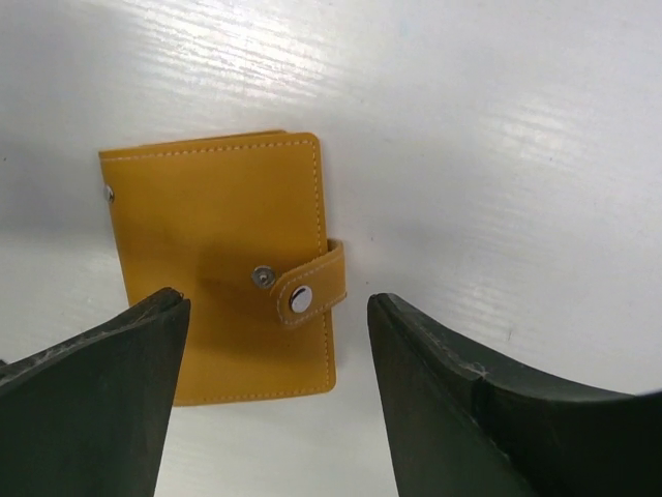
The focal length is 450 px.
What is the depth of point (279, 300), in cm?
15.9
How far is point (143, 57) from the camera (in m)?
0.162
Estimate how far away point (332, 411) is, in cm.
20.2
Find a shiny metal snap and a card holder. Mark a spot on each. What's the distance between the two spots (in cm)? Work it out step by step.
Shiny metal snap: at (301, 299), depth ~ 16.0 cm
Card holder: at (211, 238), depth ~ 16.6 cm
Offset in the image plane ~ 4.0 cm
Depth offset = 16.6 - 16.0 = 0.6 cm
Distance = sqrt(offset in the image plane**2 + depth offset**2) = sqrt(4.0**2 + 0.6**2) = 4.0 cm
